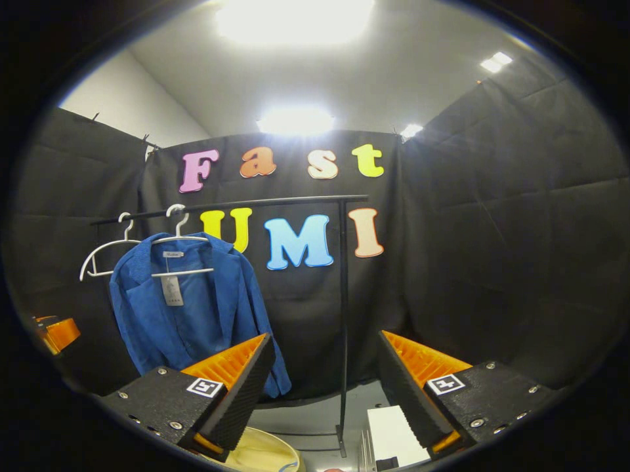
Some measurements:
the spot at (201, 102) observed depth: 194.8 cm.
lens-to-spot at (423, 358) distance: 9.1 cm.
the spot at (502, 210) ↔ the spot at (490, 191) distance: 9.6 cm.
distance camera to the spot at (490, 191): 52.5 cm.
farther-by the spot at (461, 334) vs the spot at (502, 210): 12.8 cm.
the spot at (352, 337) observed depth: 108.6 cm.
the spot at (412, 257) distance from viewpoint: 104.3 cm.
